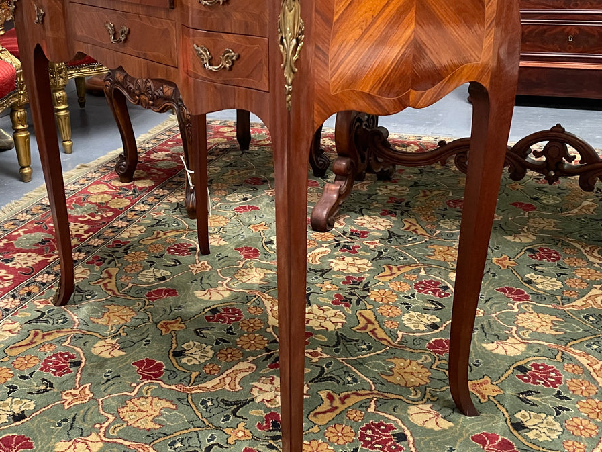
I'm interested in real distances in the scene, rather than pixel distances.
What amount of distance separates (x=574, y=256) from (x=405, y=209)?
0.60 metres

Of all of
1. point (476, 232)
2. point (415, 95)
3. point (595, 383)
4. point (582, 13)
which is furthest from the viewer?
point (582, 13)

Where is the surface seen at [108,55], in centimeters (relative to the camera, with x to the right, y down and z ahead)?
(-40, -35, 139)

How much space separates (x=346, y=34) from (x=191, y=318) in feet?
3.63

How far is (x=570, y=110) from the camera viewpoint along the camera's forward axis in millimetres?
3930

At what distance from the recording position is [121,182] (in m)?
2.88

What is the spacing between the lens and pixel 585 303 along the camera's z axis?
6.65 feet

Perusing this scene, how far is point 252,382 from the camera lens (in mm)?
1664

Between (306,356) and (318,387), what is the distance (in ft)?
0.51

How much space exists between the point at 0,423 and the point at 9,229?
109 cm

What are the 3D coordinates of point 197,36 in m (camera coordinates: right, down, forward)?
(-0.17, -0.31, 1.11)

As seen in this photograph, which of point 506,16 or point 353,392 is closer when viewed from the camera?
point 506,16

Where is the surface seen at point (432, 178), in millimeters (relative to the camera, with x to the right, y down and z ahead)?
(543, -198, 2942)

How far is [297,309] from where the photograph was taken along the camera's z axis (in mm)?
1158

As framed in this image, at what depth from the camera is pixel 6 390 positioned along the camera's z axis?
1.62 meters

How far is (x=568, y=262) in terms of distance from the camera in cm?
225

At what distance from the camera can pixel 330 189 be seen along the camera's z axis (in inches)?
94.9

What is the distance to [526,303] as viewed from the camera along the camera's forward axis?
2027 mm

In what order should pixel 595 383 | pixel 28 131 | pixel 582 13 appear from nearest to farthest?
pixel 595 383 < pixel 28 131 < pixel 582 13

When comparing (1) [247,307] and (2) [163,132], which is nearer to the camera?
(1) [247,307]

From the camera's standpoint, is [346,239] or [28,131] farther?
[28,131]

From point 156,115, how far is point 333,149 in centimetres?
122

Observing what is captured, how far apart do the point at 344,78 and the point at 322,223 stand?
133 cm
